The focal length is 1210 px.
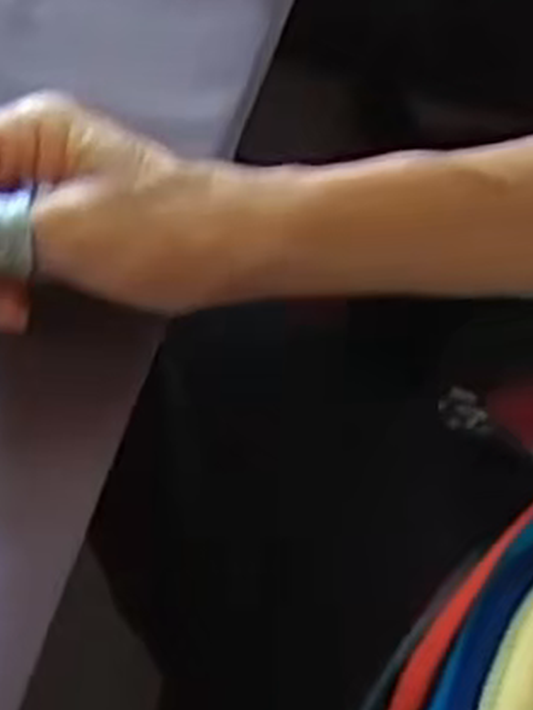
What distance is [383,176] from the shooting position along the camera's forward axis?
0.398 m

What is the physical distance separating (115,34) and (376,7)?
312 mm

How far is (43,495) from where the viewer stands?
15.77 inches

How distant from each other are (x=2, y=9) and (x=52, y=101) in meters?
0.135

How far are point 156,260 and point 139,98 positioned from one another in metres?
0.125

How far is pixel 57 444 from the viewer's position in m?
0.406

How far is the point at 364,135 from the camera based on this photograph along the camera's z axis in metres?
0.913

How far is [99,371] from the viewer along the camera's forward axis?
1.355 ft

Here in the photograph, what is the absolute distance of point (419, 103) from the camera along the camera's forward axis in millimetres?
896

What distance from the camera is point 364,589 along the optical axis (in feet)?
1.728

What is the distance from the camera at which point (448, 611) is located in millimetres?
433

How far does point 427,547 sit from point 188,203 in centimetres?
21.8

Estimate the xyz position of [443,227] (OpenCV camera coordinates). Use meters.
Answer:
(0.058, -0.043, 0.406)

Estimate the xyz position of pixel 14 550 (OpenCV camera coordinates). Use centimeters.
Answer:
(-8.1, 6.2, 39.0)

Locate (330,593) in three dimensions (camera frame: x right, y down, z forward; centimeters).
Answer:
(2.6, 9.8, 52.6)

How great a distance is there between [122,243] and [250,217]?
4.3 centimetres

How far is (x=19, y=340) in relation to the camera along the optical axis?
0.404 metres

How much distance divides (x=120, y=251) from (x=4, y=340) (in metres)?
0.064
